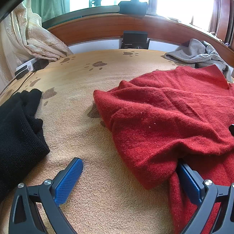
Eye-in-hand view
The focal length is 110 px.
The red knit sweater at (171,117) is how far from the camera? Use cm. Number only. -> 11.2
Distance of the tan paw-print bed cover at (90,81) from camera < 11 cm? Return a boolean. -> False
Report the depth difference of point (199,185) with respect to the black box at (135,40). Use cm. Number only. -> -30.3
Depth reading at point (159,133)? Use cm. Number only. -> 10.5
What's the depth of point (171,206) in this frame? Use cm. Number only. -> 6.7
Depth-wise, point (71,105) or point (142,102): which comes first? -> point (142,102)
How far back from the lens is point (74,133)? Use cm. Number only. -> 13.6
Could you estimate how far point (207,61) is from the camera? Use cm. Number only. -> 24.9
